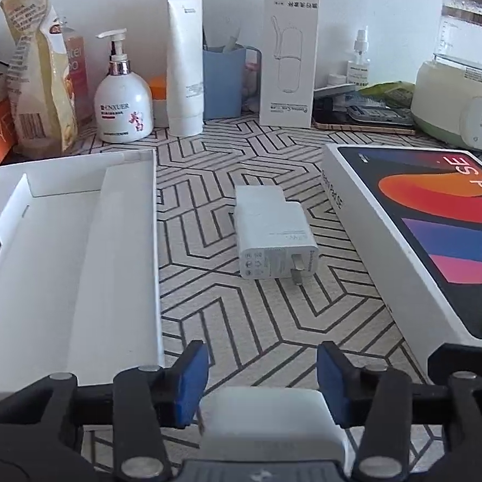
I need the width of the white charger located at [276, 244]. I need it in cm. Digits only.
5.2
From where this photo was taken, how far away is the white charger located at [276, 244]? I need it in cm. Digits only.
26.8
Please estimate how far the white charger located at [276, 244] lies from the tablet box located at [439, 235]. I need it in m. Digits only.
0.114
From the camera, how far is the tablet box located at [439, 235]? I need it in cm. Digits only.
26.3
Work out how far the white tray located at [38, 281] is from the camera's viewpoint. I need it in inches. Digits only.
10.3
